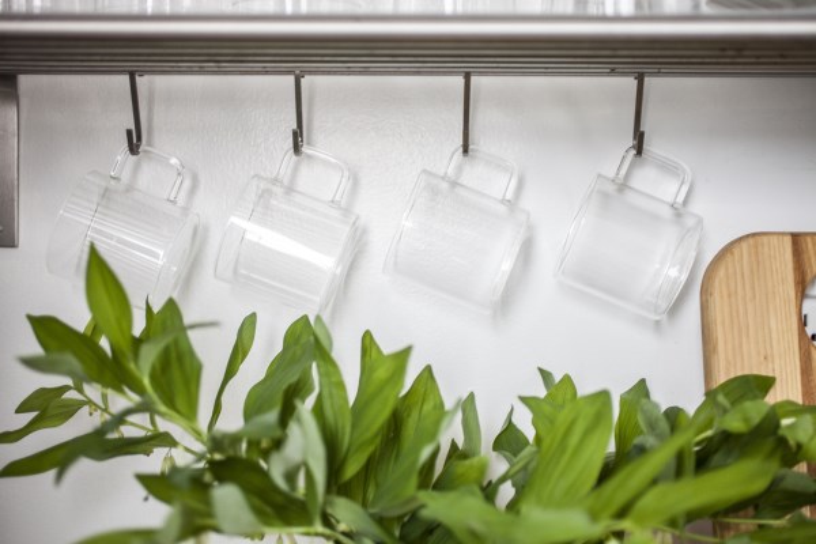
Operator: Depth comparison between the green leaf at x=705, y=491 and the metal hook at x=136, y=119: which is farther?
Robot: Farther: the metal hook
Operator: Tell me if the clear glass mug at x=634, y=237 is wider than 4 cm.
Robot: yep
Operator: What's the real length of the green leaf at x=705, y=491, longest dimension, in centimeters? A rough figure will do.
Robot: That's around 9 cm.
